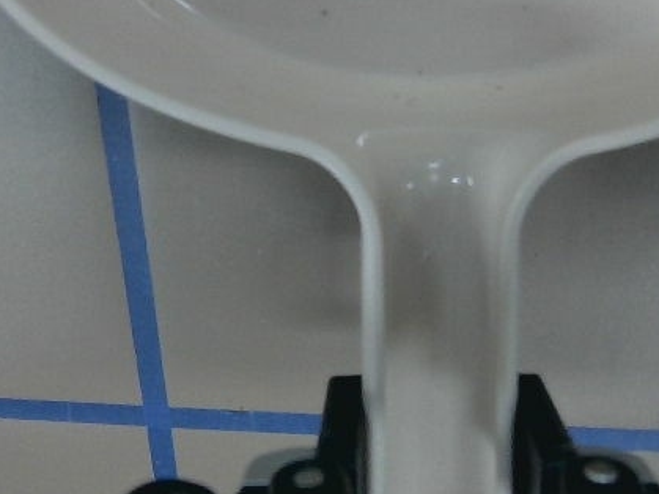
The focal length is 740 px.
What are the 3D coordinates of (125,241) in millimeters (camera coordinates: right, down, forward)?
(-70, -2, 258)

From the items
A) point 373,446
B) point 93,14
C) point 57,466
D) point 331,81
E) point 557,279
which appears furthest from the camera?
point 57,466

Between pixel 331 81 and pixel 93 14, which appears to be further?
pixel 331 81

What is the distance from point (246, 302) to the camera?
10.27 inches

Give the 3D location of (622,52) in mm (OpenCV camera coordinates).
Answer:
(74, -50, 183)

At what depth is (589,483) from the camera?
10.3cm

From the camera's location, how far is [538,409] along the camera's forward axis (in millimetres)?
133

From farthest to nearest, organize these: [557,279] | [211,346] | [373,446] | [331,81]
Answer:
[211,346] > [557,279] > [331,81] > [373,446]

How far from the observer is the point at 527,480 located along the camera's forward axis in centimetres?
12.8

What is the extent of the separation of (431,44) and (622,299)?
0.368ft

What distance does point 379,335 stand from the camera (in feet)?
0.50

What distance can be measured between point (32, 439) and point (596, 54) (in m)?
0.25

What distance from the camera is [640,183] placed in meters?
0.23

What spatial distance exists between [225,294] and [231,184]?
4.1cm

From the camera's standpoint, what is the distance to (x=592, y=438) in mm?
264

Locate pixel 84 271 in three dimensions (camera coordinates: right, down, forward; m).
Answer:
(-0.085, 0.009, 0.264)

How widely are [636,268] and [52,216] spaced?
0.20m

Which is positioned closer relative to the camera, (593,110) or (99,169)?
(593,110)

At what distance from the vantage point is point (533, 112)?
6.58 inches

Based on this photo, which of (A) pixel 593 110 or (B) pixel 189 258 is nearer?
(A) pixel 593 110

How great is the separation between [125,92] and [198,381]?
0.485 ft

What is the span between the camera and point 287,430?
0.917ft

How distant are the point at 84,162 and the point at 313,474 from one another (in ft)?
0.57
